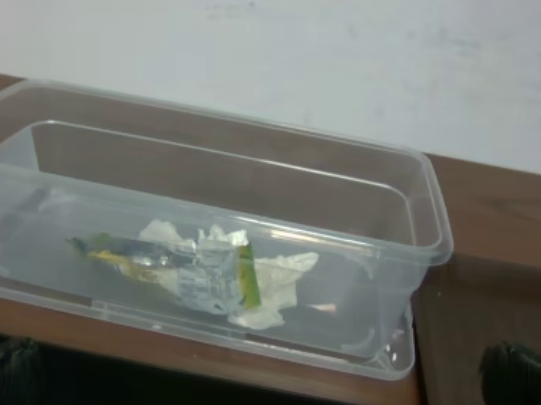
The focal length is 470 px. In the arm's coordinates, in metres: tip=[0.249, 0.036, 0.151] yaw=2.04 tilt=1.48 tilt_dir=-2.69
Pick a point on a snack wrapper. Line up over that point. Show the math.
Snack wrapper: at (119, 256)
Spot straight below the gripper: below the image
Error right in the image: about -0.075 m
Error up in the image: about 0.167 m
Image right, in the arm's axes = (cos(yaw), sin(yaw)) = (cos(2.04), sin(2.04)) = (-0.452, 0.892)
Image up, in the arm's axes = (-sin(yaw), cos(yaw)) = (-0.892, -0.452)
Move = error right * image right + error up * image up = -0.075 * (-0.452, 0.892) + 0.167 * (-0.892, -0.452) = (-0.115, -0.142) m
Target = tip + move = (0.249, 0.036) + (-0.115, -0.142) = (0.134, -0.106) m
Distance to move = sqrt((-0.115)^2 + (-0.142)^2) = 0.183 m
Lined up before the move (within 0.02 m)? 0.183 >= 0.02, so no
